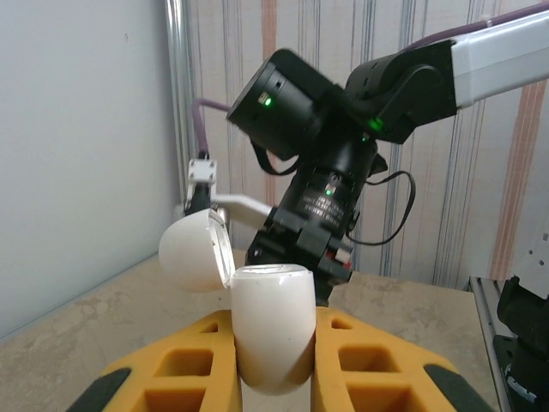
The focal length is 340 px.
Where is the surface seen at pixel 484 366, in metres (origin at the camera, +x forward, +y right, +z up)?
(0.474, 0.305, -0.232)

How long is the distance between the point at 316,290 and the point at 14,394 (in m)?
0.47

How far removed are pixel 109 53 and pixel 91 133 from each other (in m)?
0.19

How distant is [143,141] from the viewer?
87.7 centimetres

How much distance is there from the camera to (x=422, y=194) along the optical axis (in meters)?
0.72

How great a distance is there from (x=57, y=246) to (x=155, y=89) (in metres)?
0.46

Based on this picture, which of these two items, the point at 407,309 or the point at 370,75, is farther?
the point at 407,309

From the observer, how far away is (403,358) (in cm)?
6.5

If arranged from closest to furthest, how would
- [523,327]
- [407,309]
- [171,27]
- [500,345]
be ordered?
1. [523,327]
2. [500,345]
3. [407,309]
4. [171,27]

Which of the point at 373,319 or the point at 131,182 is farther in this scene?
the point at 131,182

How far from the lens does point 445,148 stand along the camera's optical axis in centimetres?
68.2

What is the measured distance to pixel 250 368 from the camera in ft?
0.24

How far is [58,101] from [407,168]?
2.414ft

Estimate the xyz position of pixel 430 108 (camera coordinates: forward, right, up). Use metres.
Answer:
(0.247, 0.118, 0.071)

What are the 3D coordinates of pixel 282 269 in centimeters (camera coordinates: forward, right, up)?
(8.1, 0.3, -1.6)

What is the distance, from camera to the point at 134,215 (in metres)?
0.88

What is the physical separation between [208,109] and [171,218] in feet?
1.15

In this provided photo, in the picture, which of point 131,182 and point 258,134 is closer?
point 258,134

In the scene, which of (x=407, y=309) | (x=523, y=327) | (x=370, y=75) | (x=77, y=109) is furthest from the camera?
(x=77, y=109)

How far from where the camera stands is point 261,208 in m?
0.24

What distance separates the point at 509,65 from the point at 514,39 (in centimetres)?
1.9

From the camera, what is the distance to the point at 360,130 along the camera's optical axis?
0.885 feet

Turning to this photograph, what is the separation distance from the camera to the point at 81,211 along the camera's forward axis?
0.74 metres
